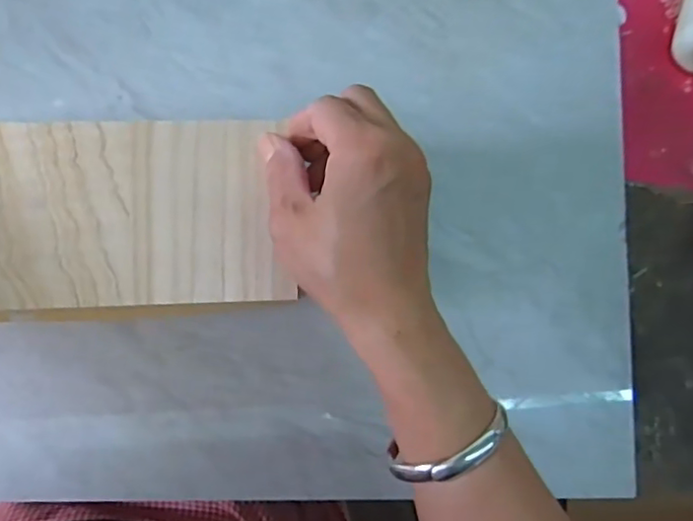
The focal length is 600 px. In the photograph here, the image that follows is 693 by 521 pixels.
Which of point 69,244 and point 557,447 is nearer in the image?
point 69,244

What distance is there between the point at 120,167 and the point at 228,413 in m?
0.164

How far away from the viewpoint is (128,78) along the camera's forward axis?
382mm

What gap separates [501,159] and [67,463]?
34.1cm

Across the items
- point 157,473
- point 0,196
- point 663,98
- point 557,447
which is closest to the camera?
point 0,196

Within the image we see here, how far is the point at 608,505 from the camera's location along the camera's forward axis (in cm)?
68.8

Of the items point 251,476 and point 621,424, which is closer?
point 251,476

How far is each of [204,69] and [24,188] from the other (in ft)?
0.483

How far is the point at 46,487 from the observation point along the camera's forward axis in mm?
347

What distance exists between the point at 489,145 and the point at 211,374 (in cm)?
23.9

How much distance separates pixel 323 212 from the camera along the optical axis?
0.276 meters

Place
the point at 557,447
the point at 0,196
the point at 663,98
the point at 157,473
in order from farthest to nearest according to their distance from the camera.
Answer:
the point at 663,98
the point at 557,447
the point at 157,473
the point at 0,196

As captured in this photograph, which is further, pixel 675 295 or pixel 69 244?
pixel 675 295

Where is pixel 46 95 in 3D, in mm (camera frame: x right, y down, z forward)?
(-192, -106, 370)

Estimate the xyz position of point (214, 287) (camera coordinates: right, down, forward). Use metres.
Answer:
(-0.071, 0.015, 0.318)

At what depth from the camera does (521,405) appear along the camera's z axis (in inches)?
15.93

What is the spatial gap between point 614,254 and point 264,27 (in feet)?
0.925

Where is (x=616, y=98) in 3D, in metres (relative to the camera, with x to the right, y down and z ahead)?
(0.187, -0.113, 0.444)

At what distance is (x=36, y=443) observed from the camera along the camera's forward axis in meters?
0.349

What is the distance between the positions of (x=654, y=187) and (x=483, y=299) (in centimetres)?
16.2

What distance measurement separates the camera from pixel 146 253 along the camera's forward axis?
313 mm

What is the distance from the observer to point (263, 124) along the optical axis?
33.3 cm

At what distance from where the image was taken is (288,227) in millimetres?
284
